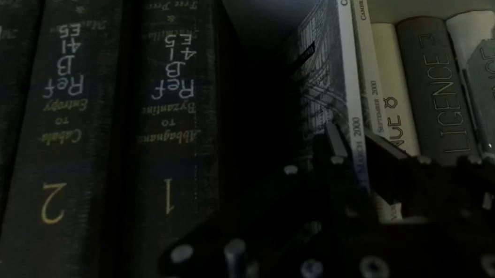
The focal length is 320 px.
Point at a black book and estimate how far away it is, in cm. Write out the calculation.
Position in the image: (59, 224)
Edge pixels: (24, 116), (121, 123)
Span in the image = sqrt((121 - 24)^2 + (123 - 116)^2) = 97 px
Physical span ≈ 4.4 cm
Distance from the camera = focal length * physical span / span in the image = 320 * 4.4 / 97 = 14.5 cm
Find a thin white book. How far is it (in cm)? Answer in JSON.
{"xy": [400, 126], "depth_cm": 22.4}
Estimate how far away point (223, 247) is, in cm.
8.5
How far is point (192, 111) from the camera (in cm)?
15.9
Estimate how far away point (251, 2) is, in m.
0.215
